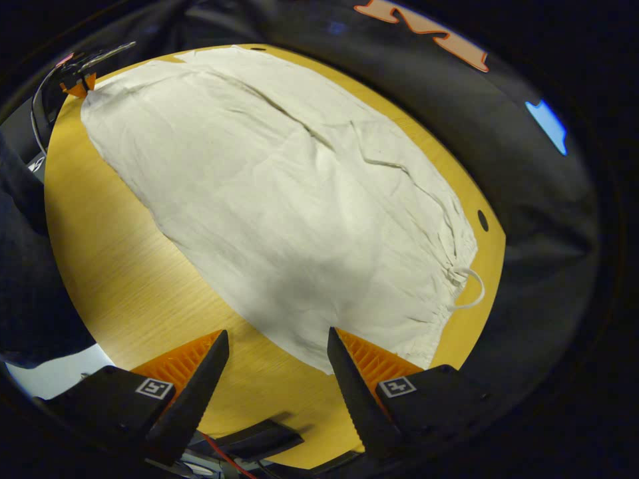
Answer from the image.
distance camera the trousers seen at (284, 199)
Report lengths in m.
Approx. 0.182 m.
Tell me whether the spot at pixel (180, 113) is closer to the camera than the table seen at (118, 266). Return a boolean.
False
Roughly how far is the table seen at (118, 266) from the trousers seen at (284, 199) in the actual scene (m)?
Approx. 0.163 m.
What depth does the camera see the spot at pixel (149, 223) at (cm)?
Approx. 13.7 cm.
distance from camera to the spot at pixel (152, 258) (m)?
Approx. 0.131 m.
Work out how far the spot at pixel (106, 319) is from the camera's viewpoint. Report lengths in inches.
Approx. 3.8 in.
